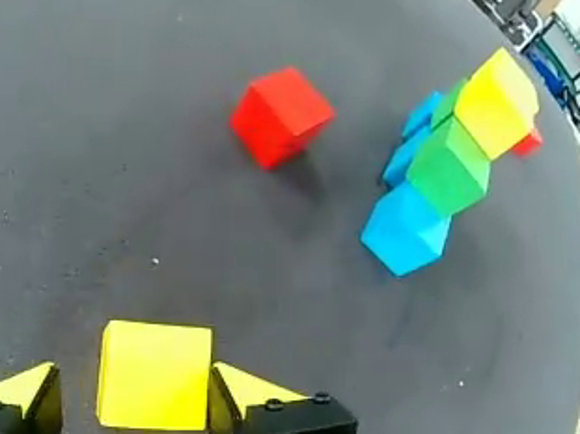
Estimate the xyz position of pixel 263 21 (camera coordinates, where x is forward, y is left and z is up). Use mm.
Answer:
(227, 8, 122)

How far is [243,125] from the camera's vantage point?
0.173 meters

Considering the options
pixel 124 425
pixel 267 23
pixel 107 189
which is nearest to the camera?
pixel 124 425

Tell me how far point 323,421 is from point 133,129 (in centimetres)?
13.5

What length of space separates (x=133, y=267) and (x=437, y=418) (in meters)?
0.162

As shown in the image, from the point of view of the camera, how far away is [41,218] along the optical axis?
0.122 metres

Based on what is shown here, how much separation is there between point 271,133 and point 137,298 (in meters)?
0.087

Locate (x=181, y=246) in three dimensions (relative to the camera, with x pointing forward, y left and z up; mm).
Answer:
(144, 40, -11)

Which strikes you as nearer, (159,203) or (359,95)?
(159,203)

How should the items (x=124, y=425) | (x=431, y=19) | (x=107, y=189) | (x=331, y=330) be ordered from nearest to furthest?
(x=124, y=425) < (x=107, y=189) < (x=331, y=330) < (x=431, y=19)

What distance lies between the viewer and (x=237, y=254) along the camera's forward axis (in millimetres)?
153

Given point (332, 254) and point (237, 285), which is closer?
point (237, 285)

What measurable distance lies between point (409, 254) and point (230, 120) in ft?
0.341

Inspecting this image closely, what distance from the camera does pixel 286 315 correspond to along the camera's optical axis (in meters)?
0.152

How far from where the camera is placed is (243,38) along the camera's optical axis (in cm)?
21.1

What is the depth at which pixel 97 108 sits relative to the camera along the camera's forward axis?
15.1 cm

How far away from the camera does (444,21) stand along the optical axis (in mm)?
384

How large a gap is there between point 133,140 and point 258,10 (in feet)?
0.452

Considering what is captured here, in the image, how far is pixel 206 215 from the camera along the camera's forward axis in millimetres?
153

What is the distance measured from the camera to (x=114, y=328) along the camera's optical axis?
93 mm

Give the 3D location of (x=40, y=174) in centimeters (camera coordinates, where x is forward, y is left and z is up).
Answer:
(12.8, 9.4, 1.7)

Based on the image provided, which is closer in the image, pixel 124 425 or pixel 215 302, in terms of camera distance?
pixel 124 425

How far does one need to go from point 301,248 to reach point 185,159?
0.061 metres
